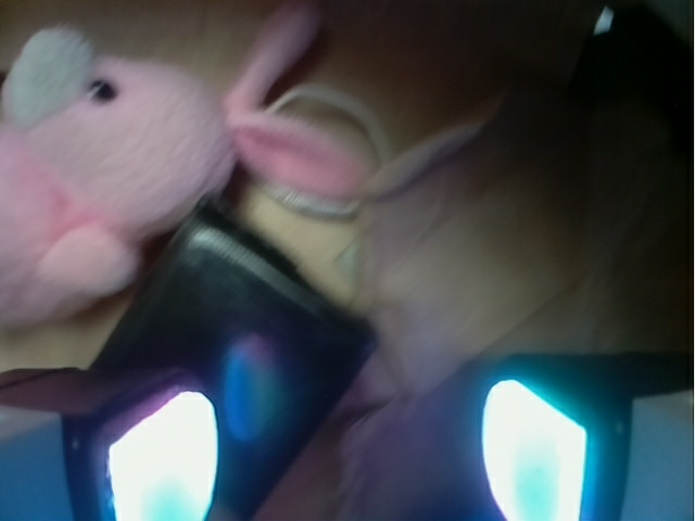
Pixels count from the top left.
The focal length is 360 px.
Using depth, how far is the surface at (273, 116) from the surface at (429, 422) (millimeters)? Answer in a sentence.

The real-world distance between the surface at (273, 116) and the surface at (429, 422) is approximately 76 millimetres.

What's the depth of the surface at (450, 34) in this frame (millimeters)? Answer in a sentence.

From the viewpoint of this photo, the surface at (450, 34) is 80 millimetres away.

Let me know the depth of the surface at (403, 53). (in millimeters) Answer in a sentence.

The surface at (403, 53) sits 81 millimetres from the camera.

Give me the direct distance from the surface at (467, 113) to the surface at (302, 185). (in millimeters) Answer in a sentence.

The direct distance between the surface at (467, 113) and the surface at (302, 185) works out to 41 millimetres.

